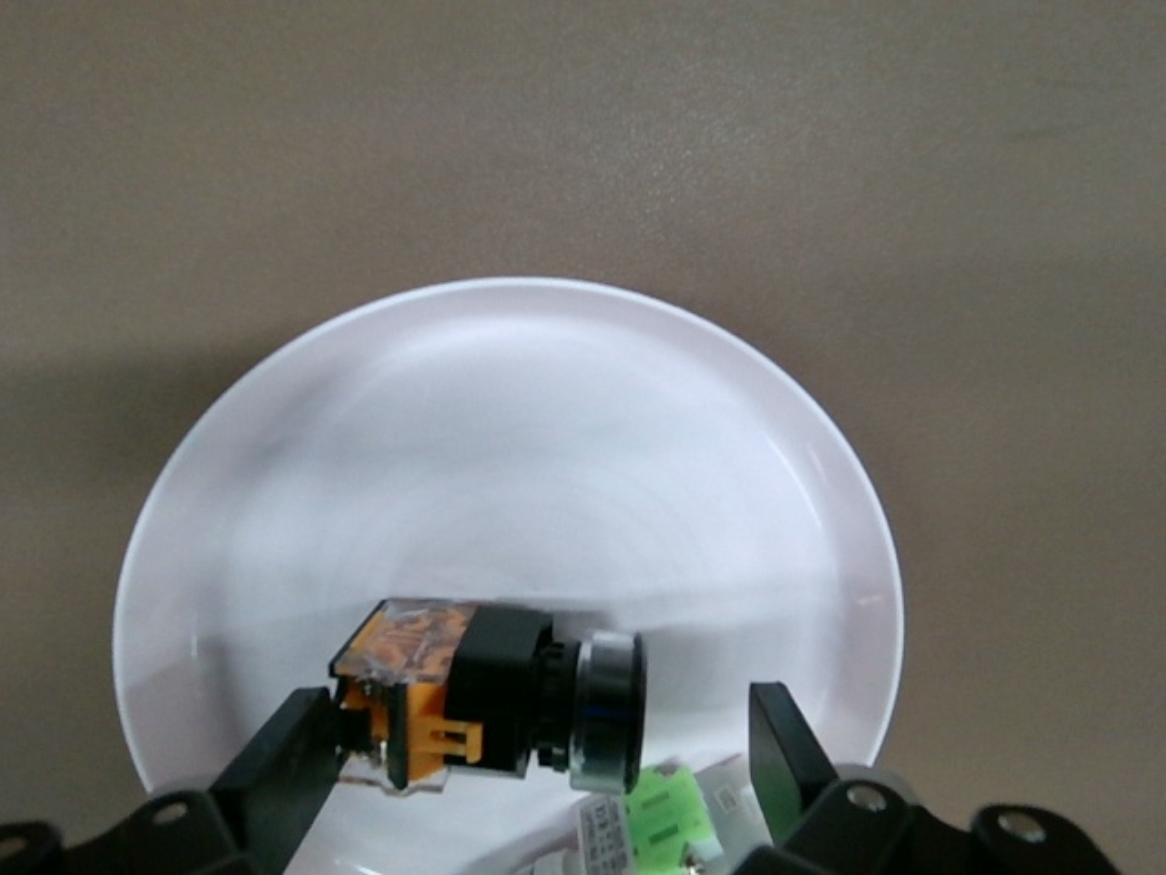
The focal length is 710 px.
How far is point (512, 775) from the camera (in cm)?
15.2
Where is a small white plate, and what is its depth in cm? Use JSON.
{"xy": [560, 445], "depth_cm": 17.0}
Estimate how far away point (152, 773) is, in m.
0.162
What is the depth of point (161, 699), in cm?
16.4
